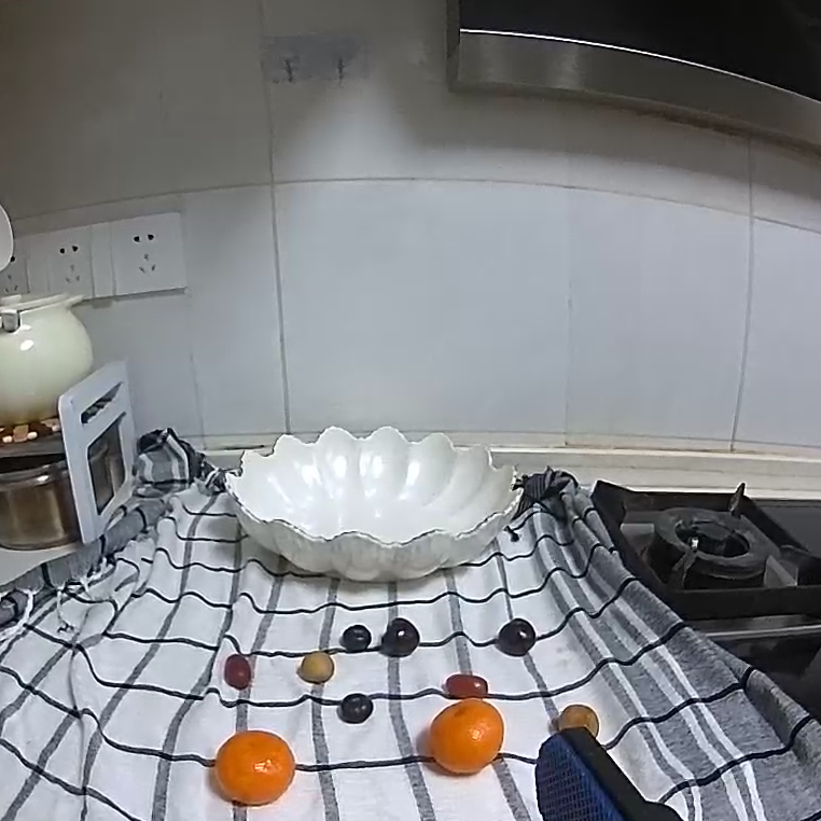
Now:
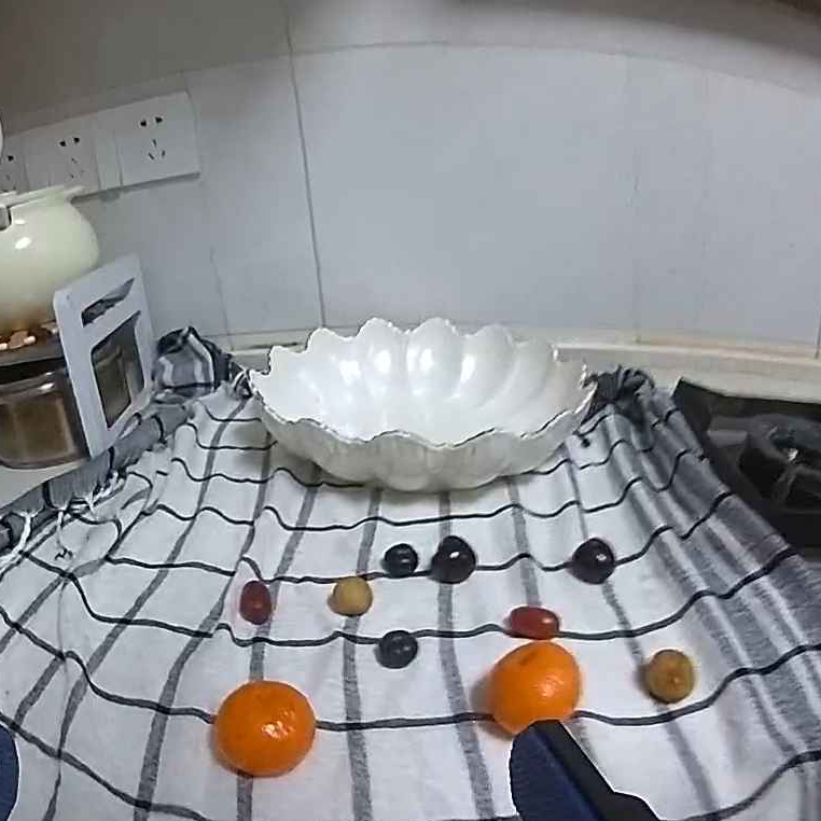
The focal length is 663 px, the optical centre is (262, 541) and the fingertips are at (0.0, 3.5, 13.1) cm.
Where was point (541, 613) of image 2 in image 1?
[472, 679]
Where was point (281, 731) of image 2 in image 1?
[270, 767]
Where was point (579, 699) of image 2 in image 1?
[502, 744]
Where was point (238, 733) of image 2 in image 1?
[235, 770]
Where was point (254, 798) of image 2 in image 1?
out of view
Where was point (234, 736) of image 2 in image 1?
[231, 773]
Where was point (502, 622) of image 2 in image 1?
[440, 687]
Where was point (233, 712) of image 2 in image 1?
[229, 755]
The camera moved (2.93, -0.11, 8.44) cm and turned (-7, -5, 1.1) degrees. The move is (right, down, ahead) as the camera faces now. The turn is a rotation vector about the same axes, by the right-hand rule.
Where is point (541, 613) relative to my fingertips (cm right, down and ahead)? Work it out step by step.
In image 1: (472, 679)
Lens distortion: too large to triangulate
Depth ≈ 33.9 cm
Right of the camera ≈ 15.3 cm
Down from the camera ≈ 3.9 cm
Offset = (right, down, depth) − fingertips = (15.3, 3.9, 33.9) − (0.0, 3.5, 13.1) = (15.3, 0.4, 20.8) cm
Would the fingertips close on that exact spot? no
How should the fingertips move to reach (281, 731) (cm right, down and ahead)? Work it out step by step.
In image 1: (270, 767)
Lens distortion: too large to triangulate
Depth ≈ 28.2 cm
Right of the camera ≈ 0.9 cm
Down from the camera ≈ 8.3 cm
Offset = (right, down, depth) − fingertips = (0.9, 8.3, 28.2) − (0.0, 3.5, 13.1) = (0.9, 4.8, 15.1) cm
Would the fingertips close on that exact spot? no
